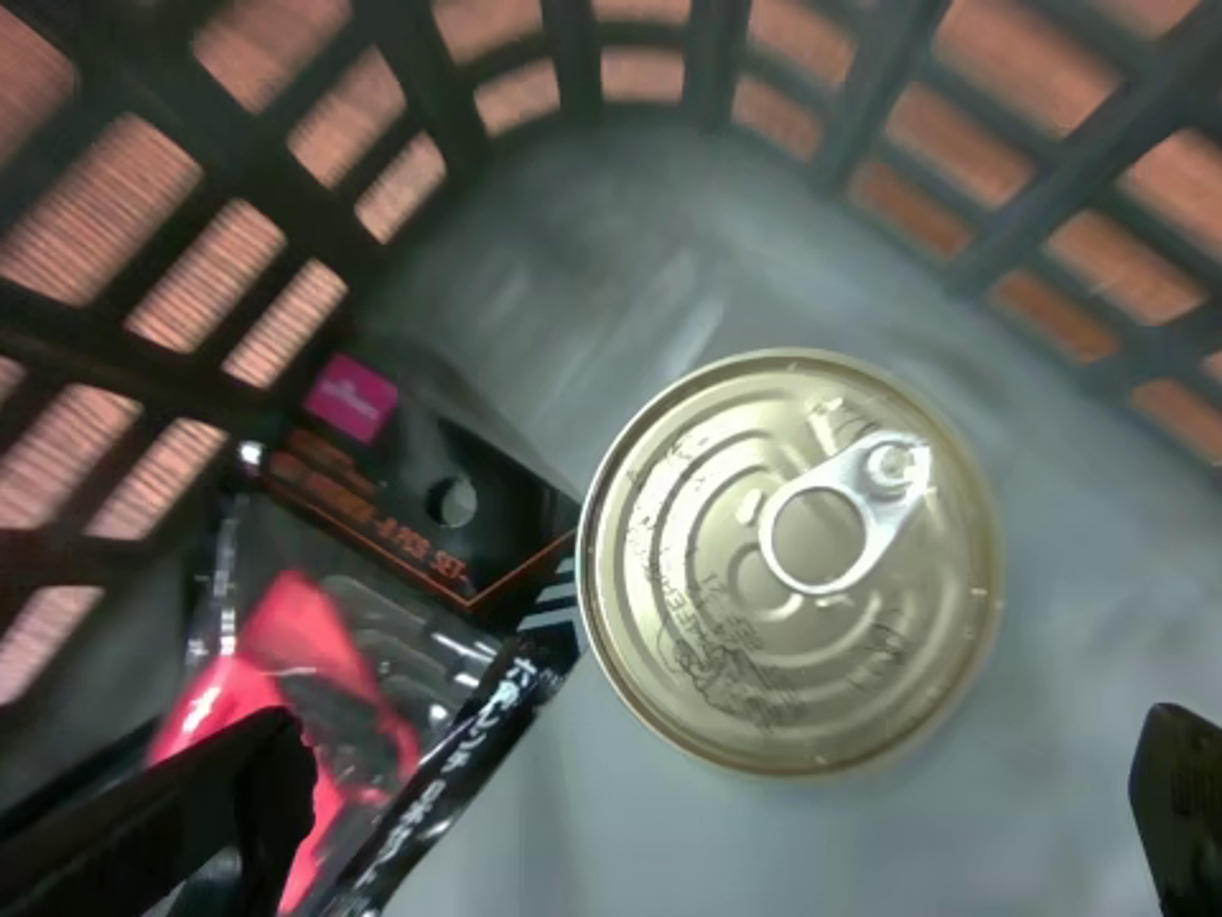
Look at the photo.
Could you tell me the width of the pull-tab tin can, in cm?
9.1
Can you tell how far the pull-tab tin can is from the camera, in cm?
17.8
